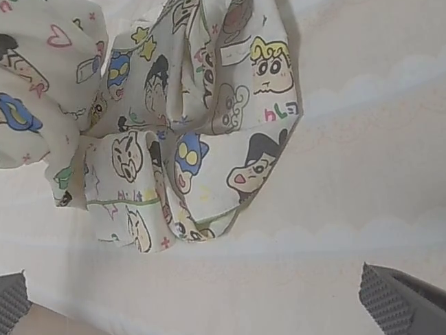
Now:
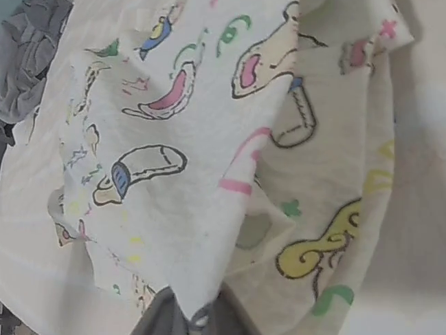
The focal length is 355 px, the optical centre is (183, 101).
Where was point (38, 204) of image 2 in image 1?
[32, 184]
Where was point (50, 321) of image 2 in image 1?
[52, 285]
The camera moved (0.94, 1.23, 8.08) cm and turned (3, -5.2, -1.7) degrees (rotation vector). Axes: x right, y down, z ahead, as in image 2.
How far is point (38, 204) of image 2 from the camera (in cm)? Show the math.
Match in image 1: (32, 184)
Lens distortion: too large to triangulate
Depth by eye ≈ 56.8 cm
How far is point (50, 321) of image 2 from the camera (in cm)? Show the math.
Match in image 1: (52, 285)
Lens distortion: too large to triangulate
Depth by eye ≈ 39.2 cm
